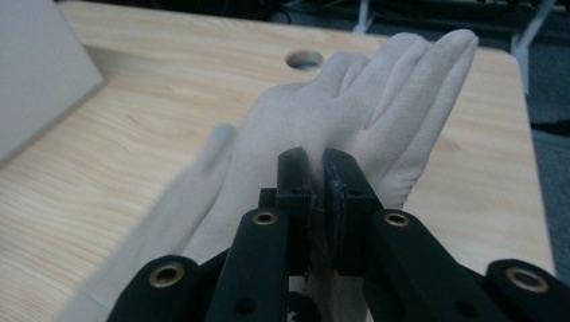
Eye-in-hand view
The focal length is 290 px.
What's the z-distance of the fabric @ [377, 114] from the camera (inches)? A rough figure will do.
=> approx. 6 inches
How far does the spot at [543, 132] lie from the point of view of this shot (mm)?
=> approx. 1033 millimetres
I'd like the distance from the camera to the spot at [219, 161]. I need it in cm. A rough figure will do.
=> approx. 28 centimetres
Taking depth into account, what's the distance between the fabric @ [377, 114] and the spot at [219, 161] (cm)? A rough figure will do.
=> approx. 18 centimetres
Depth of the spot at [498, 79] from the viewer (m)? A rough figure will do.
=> approx. 0.33 metres
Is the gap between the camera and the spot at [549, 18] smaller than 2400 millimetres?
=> yes
